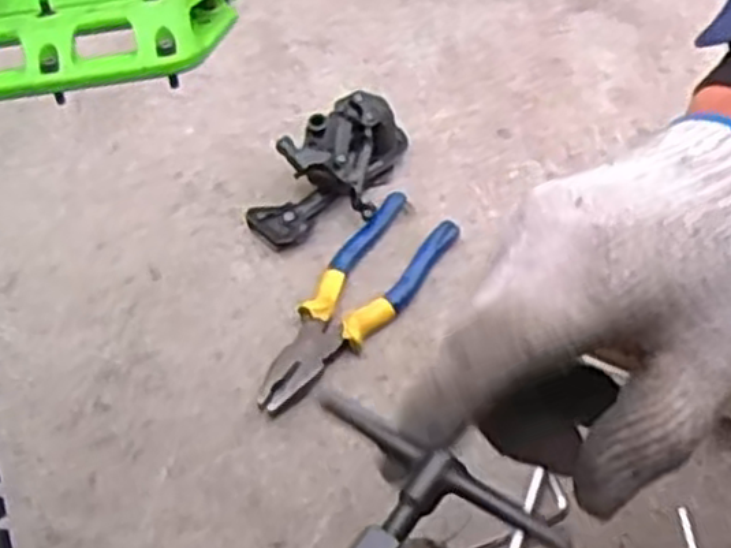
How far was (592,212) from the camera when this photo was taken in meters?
0.326

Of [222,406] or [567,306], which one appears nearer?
[567,306]

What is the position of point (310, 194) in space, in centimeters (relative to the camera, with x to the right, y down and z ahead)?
(-4.2, -5.9, 73.4)

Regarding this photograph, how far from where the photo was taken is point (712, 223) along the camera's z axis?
328 mm

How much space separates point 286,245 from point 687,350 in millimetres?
430

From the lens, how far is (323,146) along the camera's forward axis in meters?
0.712

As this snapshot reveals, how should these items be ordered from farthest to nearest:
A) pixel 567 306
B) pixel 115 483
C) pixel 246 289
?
pixel 246 289, pixel 115 483, pixel 567 306

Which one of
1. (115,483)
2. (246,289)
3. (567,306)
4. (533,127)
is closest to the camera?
(567,306)

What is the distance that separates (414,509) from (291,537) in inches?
13.17

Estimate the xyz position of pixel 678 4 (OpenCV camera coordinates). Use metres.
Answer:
(0.260, -0.225, 0.866)

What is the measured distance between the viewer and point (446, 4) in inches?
33.69

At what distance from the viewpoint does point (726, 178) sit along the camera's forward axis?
341 mm

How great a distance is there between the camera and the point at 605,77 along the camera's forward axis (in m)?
0.816

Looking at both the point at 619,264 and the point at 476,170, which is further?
the point at 476,170

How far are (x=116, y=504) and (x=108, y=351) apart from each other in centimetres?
11.2

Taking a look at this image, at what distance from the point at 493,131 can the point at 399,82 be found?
89mm

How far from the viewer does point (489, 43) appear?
831 mm

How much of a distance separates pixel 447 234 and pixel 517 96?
153mm

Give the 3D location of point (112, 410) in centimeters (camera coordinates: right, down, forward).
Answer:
(-17.2, 9.3, 64.9)

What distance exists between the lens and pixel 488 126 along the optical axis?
2.586 ft

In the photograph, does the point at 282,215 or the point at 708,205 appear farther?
the point at 282,215

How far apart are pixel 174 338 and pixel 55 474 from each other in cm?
12.6

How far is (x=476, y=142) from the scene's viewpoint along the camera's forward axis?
779 mm
